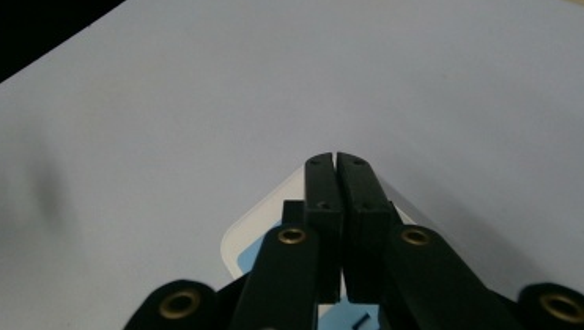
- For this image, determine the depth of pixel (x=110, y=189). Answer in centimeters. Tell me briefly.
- Pixel (x=110, y=189) appears at a camera distance of 23.4 centimeters.
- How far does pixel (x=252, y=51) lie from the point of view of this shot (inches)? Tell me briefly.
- Pixel (x=252, y=51) lies at roughly 10.1 inches from the camera.
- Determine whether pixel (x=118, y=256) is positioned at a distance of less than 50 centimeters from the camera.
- yes
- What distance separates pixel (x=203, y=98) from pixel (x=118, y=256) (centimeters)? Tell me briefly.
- The distance separating pixel (x=203, y=98) and pixel (x=118, y=256) is roughly 11.9 centimeters.
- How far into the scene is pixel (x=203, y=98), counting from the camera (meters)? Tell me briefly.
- The z-distance from the camera to pixel (x=203, y=98) is 0.249 meters.
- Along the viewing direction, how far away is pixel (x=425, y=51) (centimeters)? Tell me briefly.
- Pixel (x=425, y=51) appears at a camera distance of 20.4 centimeters.
